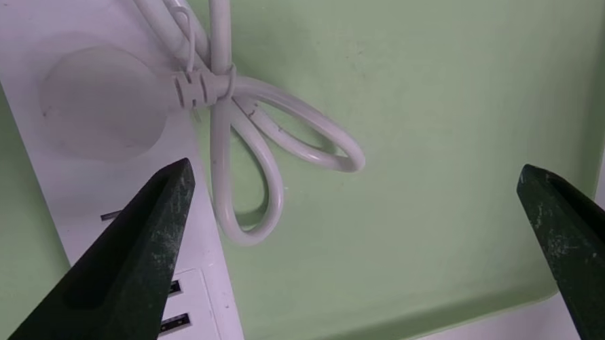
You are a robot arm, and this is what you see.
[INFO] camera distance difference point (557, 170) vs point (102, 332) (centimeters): 19.8
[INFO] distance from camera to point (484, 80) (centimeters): 22.9
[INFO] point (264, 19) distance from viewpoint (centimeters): 17.7
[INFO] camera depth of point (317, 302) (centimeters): 21.8
